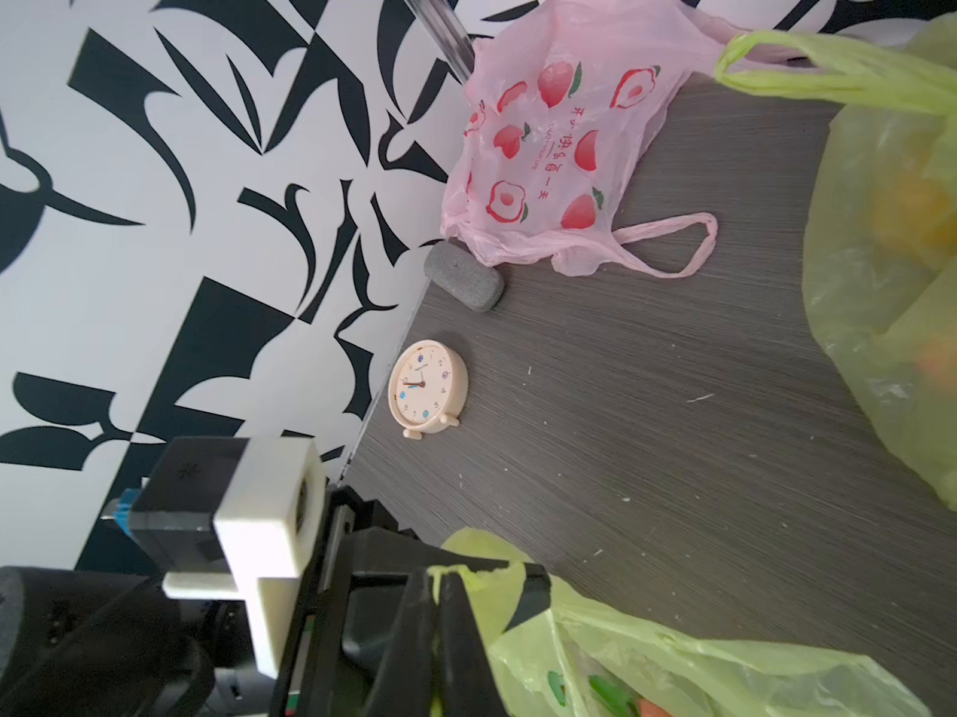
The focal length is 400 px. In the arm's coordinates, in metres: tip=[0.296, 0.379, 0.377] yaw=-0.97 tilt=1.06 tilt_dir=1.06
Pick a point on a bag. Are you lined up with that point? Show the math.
Bag: at (902, 290)
Spot straight below the gripper: (710, 571)
Error right in the image ≈ 0.163 m
Error up in the image ≈ 0.166 m
Image right, in the arm's axes = (cos(yaw), sin(yaw)) = (cos(-0.97), sin(-0.97)) = (0.565, -0.825)
Image up, in the arm's axes = (-sin(yaw), cos(yaw)) = (0.825, 0.565)
Move = error right * image right + error up * image up = 0.163 * (0.565, -0.825) + 0.166 * (0.825, 0.565) = (0.229, -0.041) m
New position = tip + move = (0.296, 0.379) + (0.229, -0.041) = (0.525, 0.338) m
Length of the move = sqrt(0.229^2 + (-0.041)^2) = 0.233 m
Lined up (within 0.02 m)? 0.233 >= 0.02, so no
